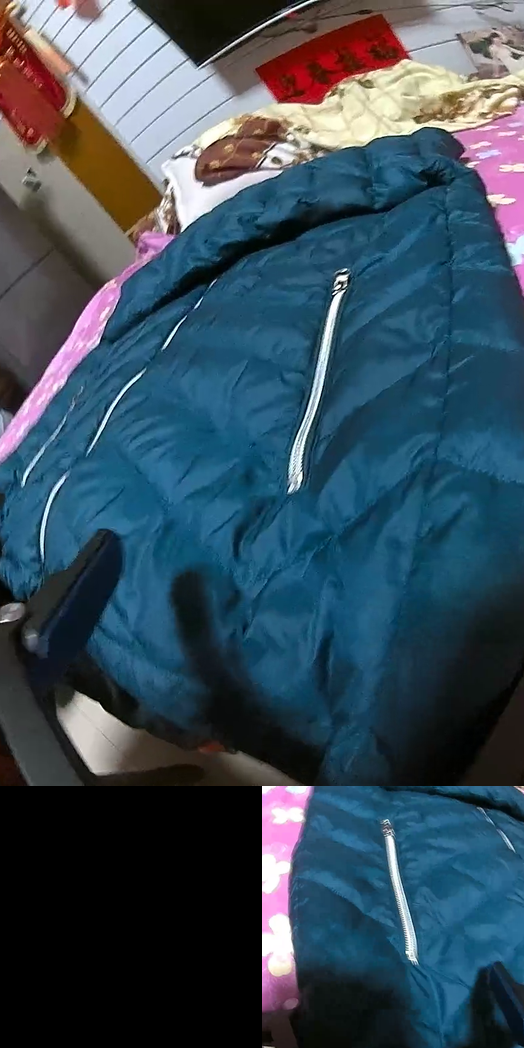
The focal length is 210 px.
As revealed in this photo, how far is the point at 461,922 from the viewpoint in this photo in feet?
0.508

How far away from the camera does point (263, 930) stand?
0.431 ft

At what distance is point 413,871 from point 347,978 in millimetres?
110

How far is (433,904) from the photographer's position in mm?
158

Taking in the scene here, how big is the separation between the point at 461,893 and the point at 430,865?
1.58 inches

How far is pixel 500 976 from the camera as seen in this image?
9.2 centimetres

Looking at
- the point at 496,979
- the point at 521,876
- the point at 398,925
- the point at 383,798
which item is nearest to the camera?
the point at 496,979

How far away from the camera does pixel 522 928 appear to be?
0.524 ft

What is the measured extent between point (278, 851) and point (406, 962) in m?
0.160

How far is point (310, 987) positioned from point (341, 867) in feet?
0.311

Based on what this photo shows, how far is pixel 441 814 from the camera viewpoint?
24.2 cm

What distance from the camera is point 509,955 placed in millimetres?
145

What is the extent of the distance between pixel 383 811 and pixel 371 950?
0.174m

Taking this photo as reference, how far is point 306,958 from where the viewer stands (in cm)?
10.7

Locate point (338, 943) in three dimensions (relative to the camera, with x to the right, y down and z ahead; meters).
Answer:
(-0.031, 0.015, 0.114)

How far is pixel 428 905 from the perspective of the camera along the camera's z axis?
6.17 inches

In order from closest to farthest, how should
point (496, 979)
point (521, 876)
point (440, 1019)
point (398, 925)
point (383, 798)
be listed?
point (496, 979), point (440, 1019), point (398, 925), point (521, 876), point (383, 798)

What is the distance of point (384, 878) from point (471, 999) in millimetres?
112

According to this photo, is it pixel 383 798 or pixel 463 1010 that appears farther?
pixel 383 798

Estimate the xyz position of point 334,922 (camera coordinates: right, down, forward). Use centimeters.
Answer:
(-3.6, 0.4, 12.2)

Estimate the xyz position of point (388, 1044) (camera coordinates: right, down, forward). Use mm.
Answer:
(-4, 63, 88)

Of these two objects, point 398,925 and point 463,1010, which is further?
point 398,925

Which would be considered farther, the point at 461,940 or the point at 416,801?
the point at 416,801
